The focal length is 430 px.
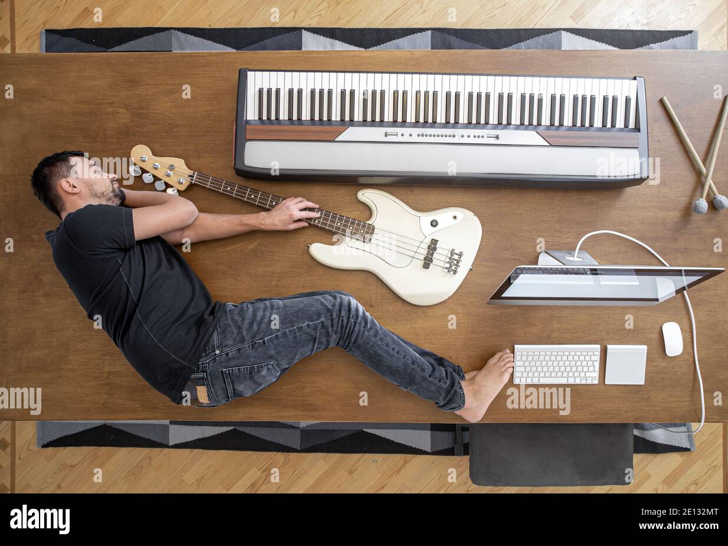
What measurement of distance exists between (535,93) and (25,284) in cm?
163

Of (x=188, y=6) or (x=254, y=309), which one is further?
(x=188, y=6)

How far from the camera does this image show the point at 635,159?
1238 mm

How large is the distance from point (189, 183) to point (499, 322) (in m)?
1.04

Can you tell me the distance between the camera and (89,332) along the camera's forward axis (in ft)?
4.29

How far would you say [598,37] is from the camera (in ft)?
6.12

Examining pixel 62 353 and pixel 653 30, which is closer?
pixel 62 353

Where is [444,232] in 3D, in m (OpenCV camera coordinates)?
(0.24, -0.12, 1.30)

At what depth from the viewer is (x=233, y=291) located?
133 cm

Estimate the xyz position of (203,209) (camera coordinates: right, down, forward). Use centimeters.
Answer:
(-49, -19, 132)

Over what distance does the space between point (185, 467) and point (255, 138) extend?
1.45 meters

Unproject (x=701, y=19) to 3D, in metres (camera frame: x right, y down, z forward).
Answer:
(1.45, -1.09, 1.85)

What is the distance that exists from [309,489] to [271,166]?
139cm

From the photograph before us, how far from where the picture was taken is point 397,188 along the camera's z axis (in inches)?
51.9

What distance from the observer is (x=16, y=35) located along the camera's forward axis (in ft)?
6.19

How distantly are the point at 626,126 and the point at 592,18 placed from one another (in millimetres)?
924

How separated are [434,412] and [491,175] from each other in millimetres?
728

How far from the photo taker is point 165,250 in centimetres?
129

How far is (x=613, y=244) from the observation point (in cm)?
131

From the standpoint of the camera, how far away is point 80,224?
114 centimetres

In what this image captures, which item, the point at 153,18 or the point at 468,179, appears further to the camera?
the point at 153,18
